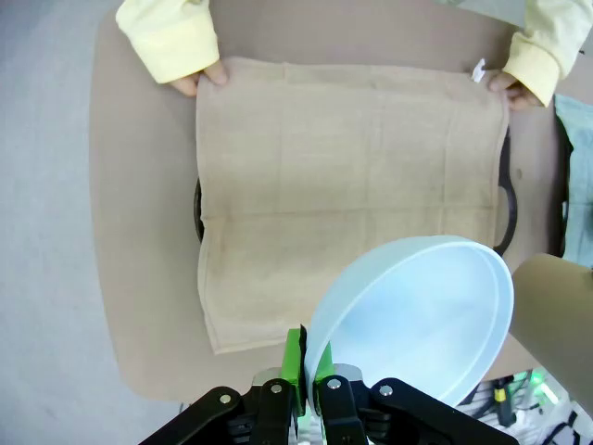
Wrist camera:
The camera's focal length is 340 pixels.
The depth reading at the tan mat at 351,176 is 40.3 cm.
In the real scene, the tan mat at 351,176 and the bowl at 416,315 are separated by 27.1 cm, point to point.
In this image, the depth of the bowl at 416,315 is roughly 15.3 cm.
